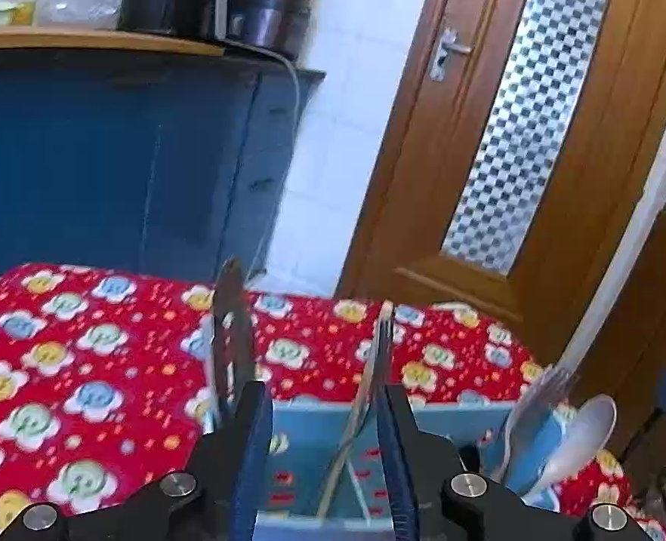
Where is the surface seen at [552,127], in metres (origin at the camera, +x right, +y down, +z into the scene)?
(0.696, -0.456, 1.317)

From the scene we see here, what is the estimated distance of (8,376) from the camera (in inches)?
10.50

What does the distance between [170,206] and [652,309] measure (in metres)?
1.27

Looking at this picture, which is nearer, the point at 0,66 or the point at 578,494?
the point at 578,494

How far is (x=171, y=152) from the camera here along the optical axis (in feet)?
3.03

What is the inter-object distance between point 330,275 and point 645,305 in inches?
42.89

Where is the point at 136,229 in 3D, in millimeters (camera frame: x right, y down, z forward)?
(-409, -87, 910)

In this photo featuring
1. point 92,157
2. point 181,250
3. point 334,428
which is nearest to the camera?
point 334,428

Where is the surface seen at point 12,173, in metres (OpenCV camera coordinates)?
(-0.460, -0.140, 0.546)

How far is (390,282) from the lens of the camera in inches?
64.83

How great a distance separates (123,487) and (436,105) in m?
1.41

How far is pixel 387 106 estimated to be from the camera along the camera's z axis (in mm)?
1454

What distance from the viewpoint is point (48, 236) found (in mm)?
668

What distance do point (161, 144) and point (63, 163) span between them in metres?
0.27

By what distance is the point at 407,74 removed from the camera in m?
1.39

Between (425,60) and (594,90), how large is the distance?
0.56m

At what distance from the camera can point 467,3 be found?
1.25 metres

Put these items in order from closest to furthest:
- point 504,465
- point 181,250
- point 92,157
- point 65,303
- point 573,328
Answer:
1. point 504,465
2. point 65,303
3. point 92,157
4. point 181,250
5. point 573,328

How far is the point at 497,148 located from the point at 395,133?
33.5 cm

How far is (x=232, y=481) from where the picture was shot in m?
0.08

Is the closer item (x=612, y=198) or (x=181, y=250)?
(x=181, y=250)

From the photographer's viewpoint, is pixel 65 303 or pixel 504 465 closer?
pixel 504 465

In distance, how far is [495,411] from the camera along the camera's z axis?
235 millimetres
